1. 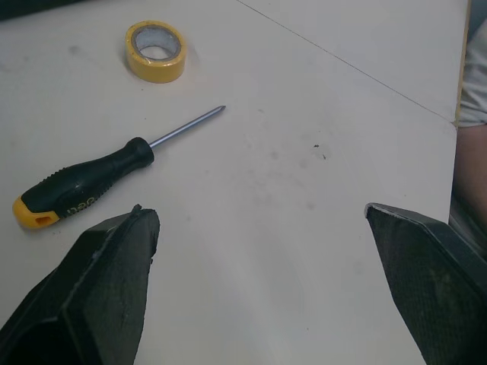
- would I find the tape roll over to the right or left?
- left
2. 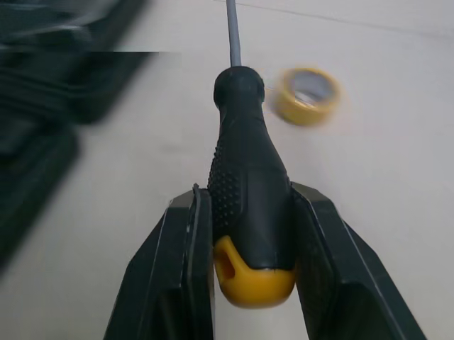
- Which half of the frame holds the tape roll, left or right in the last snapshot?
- right
